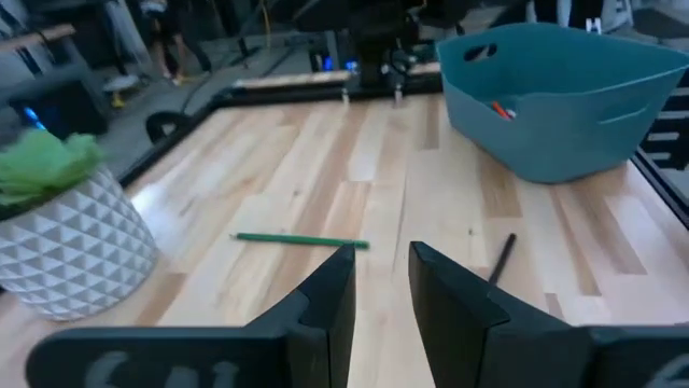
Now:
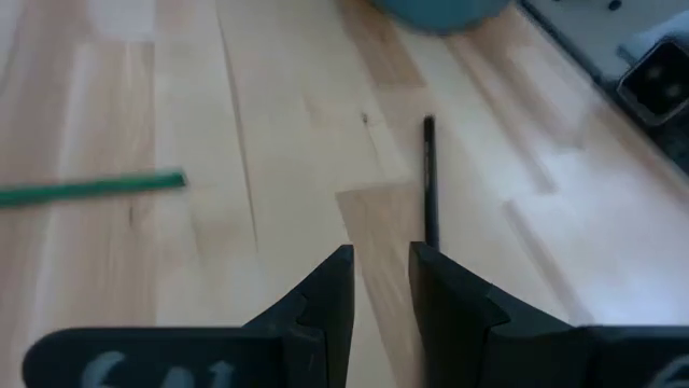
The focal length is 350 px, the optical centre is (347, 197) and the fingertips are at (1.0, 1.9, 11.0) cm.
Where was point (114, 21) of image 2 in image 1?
[357, 172]
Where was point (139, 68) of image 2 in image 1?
[362, 195]
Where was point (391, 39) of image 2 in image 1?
[508, 187]
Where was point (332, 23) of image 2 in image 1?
[471, 175]
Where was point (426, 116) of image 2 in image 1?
[512, 233]
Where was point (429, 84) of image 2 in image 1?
[524, 216]
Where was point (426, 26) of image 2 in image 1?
[535, 180]
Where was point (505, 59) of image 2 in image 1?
[599, 204]
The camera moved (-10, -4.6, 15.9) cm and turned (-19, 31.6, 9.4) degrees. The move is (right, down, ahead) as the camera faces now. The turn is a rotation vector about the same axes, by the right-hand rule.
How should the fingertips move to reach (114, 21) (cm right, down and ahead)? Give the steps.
In image 1: (357, 172)
Lens distortion: small, but the shift is too small to rely on once the turn is undone
Estimated depth ≈ 24.5 cm
Right of the camera ≈ -16.6 cm
Down from the camera ≈ -12.5 cm
From the fingertips = (right, down, depth) − fingertips = (-16.6, -12.5, 24.5) − (1.0, 1.9, 11.0) = (-17.6, -14.4, 13.5) cm
Between the fingers? no
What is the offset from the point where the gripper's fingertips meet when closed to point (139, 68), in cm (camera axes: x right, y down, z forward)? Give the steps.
In image 1: (362, 195)
Lens distortion: small
With the camera's turn undone = (362, 195) rotated by (19, -31.6, -9.4) degrees = (132, 77)
Disparity in y = 77 − 68 = 9 px, too small to triangulate
Estimated depth ≈ 22.1 cm
Right of the camera ≈ -13.4 cm
Down from the camera ≈ -8.2 cm
From the fingertips = (right, down, depth) − fingertips = (-13.4, -8.2, 22.1) − (1.0, 1.9, 11.0) = (-14.4, -10.1, 11.1) cm
Between the fingers? no
